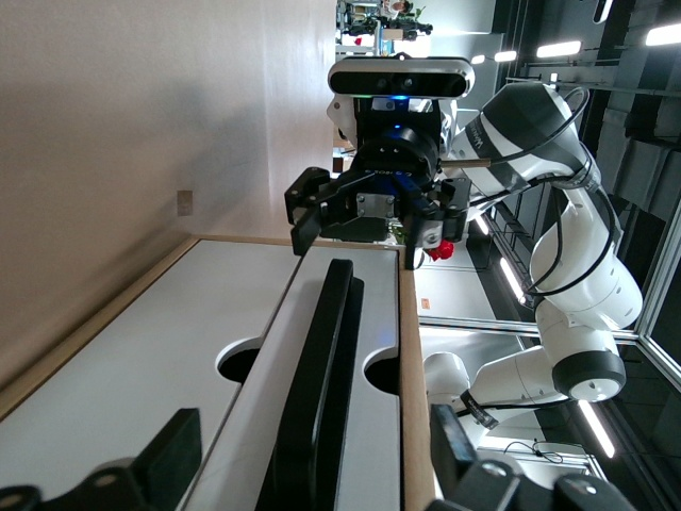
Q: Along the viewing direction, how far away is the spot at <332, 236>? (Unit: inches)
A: I'd say 13 in.
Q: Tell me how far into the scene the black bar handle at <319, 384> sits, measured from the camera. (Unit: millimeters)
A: The depth is 175 mm.
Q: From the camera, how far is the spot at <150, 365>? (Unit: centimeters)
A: Close to 23 cm.
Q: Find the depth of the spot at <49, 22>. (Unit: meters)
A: About 0.22 m.
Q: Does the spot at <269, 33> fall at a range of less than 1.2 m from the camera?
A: Yep
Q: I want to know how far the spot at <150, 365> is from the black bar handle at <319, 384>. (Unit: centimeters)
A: Straight line: 11 cm.
